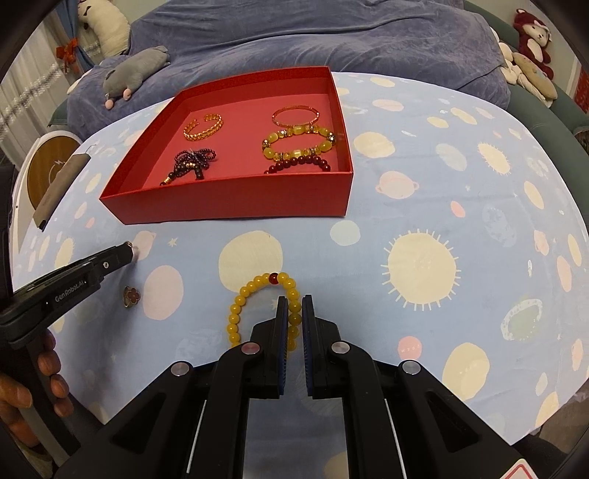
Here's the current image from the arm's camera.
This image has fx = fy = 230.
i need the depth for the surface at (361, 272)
16.5 cm
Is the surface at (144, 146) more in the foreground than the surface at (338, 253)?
no
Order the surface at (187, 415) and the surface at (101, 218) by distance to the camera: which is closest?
the surface at (187, 415)
